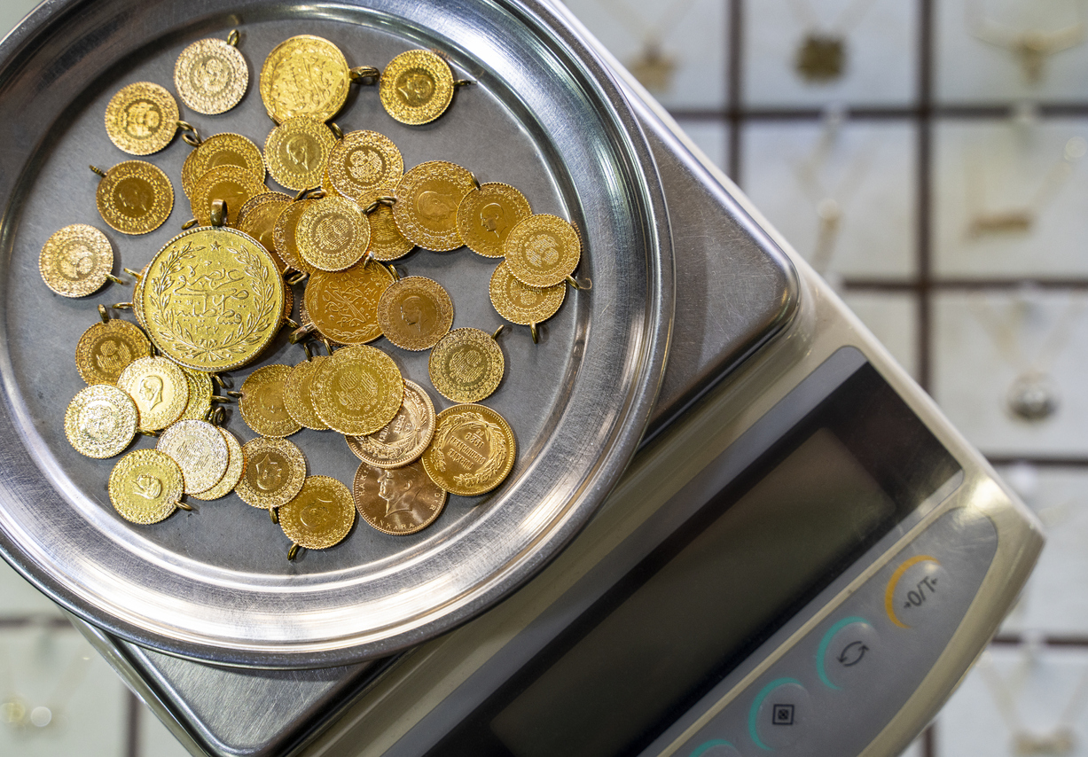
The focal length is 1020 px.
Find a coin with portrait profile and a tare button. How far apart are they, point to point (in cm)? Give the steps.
Coin with portrait profile: at (397, 498), depth ~ 23.8 cm
Tare button: at (916, 590), depth ~ 26.5 cm
Offset across the image ~ 13.4 cm
Depth offset = 26.5 - 23.8 = 2.7 cm
Distance = sqrt(offset across the image**2 + depth offset**2) = sqrt(13.4**2 + 2.7**2) = 13.7 cm
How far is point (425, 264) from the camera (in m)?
0.24
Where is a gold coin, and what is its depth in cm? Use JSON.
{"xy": [212, 300], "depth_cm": 23.4}
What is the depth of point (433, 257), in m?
0.24
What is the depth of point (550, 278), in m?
0.24
